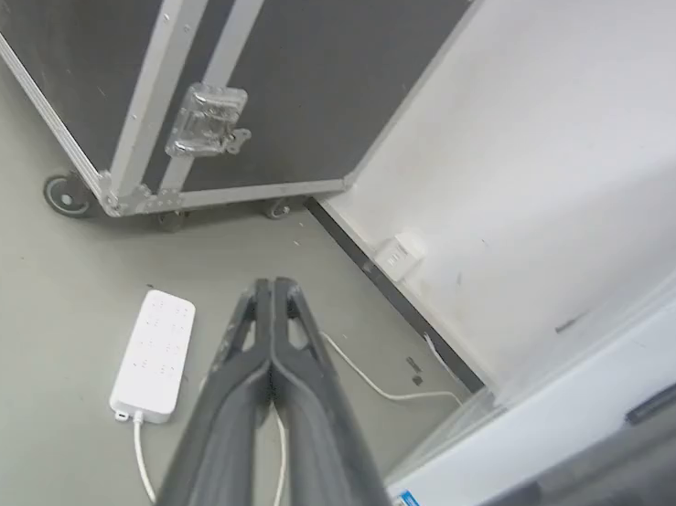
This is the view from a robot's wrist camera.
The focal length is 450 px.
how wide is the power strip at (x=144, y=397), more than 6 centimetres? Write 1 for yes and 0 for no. 1
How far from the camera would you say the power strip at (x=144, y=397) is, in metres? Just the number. 0.668
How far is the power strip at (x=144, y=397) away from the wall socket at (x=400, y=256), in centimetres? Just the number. 75.4
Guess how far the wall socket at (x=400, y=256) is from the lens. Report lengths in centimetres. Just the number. 116.3
